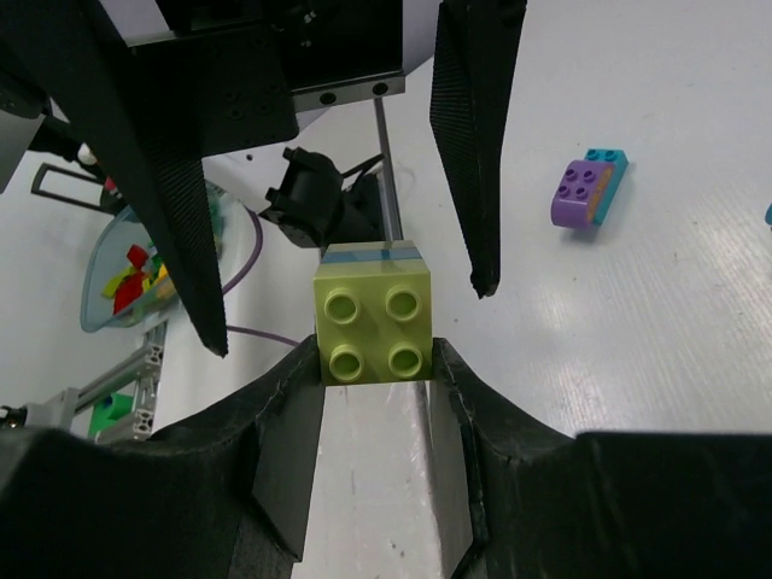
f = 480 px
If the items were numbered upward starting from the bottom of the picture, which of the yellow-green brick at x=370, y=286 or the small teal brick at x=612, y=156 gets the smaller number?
The yellow-green brick

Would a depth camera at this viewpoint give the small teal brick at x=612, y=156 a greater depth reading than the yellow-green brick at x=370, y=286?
Yes

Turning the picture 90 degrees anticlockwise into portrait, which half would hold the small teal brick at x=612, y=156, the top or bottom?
Top

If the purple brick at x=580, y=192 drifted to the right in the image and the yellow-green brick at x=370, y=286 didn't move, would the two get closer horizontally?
No

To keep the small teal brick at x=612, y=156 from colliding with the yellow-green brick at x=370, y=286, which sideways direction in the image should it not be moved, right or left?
Left

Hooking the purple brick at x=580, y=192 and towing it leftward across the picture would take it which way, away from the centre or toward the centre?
Toward the centre

